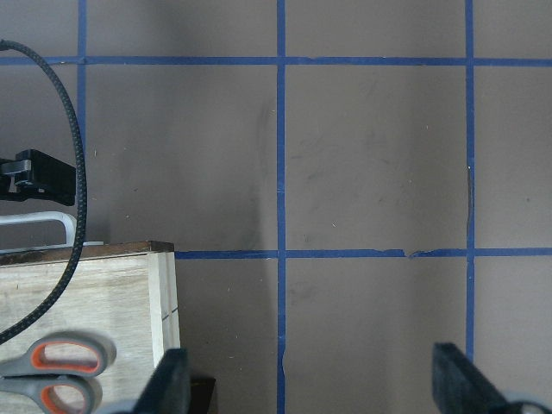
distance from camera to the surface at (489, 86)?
About 50.1 centimetres.
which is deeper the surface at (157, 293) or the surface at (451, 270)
The surface at (451, 270).
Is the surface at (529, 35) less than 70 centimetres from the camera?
Yes.
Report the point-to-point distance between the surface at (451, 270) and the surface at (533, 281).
About 10.8 centimetres.
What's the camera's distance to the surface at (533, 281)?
About 50.8 centimetres.
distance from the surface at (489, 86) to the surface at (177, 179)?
About 40.6 centimetres.
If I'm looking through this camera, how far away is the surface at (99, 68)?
About 48.5 centimetres.
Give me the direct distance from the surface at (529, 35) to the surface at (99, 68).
About 53.5 centimetres.
